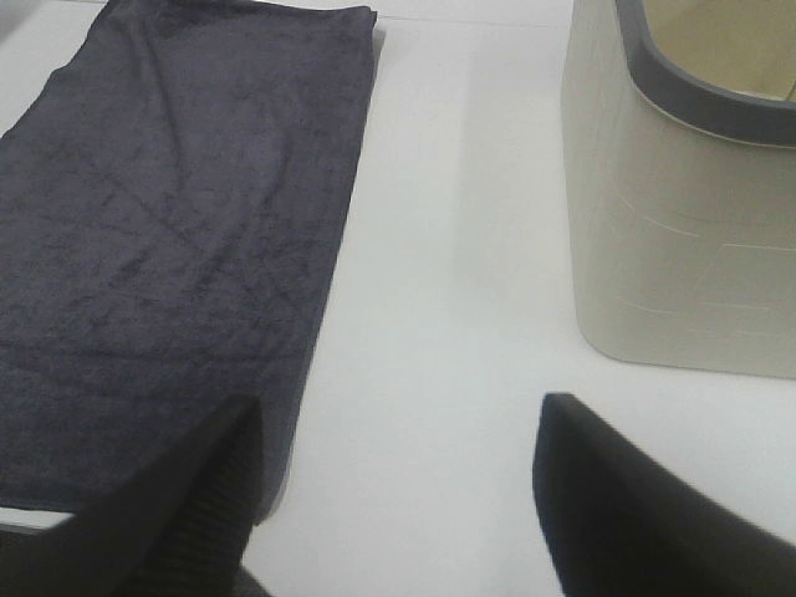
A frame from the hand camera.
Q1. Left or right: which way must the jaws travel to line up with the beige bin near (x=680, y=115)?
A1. Right

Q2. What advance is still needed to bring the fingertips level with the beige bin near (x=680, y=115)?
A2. 0.155 meters

